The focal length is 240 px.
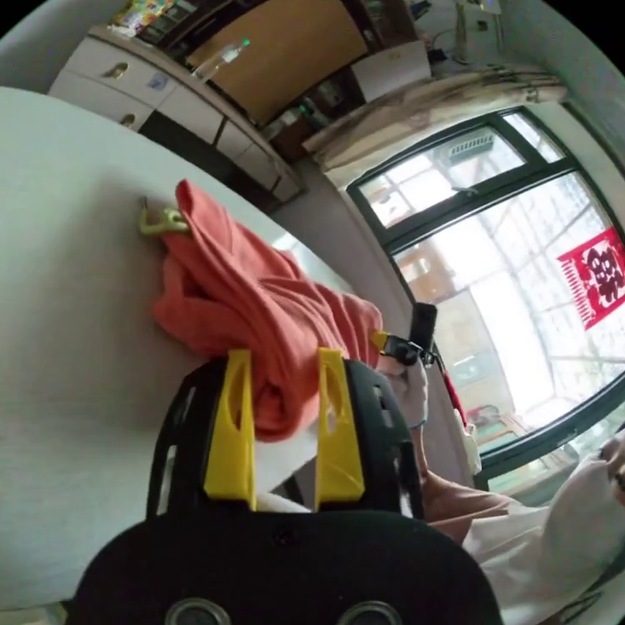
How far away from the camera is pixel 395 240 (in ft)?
4.567

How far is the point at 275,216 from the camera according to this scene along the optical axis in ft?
4.688

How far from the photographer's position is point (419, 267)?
1.374 metres

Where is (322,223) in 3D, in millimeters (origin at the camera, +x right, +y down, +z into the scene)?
(59, -484, 1271)

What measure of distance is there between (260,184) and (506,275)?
148.0 centimetres

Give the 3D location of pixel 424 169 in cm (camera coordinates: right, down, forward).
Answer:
(77.4, -101.3, 143.0)

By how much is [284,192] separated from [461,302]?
120.2 centimetres

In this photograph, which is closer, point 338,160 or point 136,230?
point 136,230

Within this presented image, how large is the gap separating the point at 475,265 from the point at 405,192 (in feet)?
2.146

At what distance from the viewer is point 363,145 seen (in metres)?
1.009

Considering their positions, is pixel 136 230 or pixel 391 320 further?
pixel 391 320

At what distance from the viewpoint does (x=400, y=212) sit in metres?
1.458

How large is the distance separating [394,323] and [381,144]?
86.2 centimetres

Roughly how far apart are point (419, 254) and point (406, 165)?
2.270ft

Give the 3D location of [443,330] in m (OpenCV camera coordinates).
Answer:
(0.780, 0.083, 1.306)

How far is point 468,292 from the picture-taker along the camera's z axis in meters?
1.260

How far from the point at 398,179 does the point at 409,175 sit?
0.085 m

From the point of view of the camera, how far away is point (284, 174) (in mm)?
1193

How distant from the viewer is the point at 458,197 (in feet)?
3.999

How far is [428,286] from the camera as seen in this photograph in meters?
1.349
